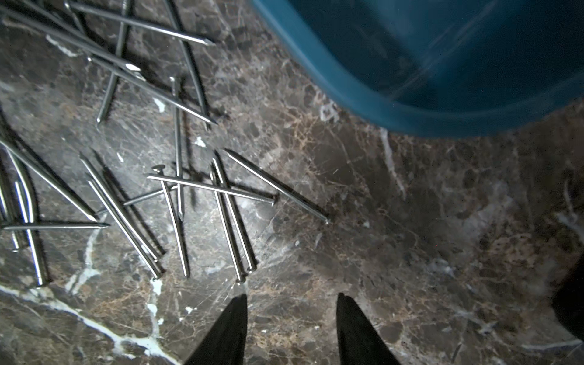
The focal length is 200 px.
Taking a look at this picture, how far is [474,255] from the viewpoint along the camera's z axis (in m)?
0.129

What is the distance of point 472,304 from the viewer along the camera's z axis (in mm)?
136

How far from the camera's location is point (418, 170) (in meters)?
0.119

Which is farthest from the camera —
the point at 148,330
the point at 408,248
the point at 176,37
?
the point at 148,330

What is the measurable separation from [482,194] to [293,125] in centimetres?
11.7

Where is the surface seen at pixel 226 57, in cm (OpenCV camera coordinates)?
(-3.4, -6.5, 11.0)

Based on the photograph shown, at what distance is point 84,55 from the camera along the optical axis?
0.113 meters

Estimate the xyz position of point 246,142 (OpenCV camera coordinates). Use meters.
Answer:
(-0.025, -0.024, 0.119)

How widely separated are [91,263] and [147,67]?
0.425 feet

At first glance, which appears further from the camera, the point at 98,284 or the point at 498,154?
the point at 98,284

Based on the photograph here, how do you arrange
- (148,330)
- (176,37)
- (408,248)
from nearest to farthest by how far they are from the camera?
1. (176,37)
2. (408,248)
3. (148,330)

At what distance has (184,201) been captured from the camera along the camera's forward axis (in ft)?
0.423

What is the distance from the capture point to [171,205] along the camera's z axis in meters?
0.128

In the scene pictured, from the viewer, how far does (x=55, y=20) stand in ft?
0.353

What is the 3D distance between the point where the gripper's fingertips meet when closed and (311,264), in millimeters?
42

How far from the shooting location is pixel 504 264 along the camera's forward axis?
12.9 centimetres

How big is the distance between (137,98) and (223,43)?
5.7 centimetres

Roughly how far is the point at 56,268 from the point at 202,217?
11.6cm

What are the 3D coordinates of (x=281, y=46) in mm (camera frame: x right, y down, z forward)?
(-4, -69, 108)

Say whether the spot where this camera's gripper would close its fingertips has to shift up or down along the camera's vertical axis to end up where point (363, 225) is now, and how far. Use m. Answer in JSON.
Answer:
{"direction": "up", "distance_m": 0.029}

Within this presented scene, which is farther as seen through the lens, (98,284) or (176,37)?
(98,284)

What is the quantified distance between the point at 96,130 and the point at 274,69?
0.364ft

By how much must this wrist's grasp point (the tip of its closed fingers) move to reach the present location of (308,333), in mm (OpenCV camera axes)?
(13, 47, 52)

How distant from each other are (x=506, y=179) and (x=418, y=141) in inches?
2.21

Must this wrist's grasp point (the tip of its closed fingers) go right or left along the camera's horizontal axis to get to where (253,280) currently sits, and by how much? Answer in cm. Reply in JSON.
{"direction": "left", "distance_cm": 2.5}

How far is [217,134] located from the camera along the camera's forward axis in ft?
0.391

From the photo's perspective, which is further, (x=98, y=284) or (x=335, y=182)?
(x=98, y=284)
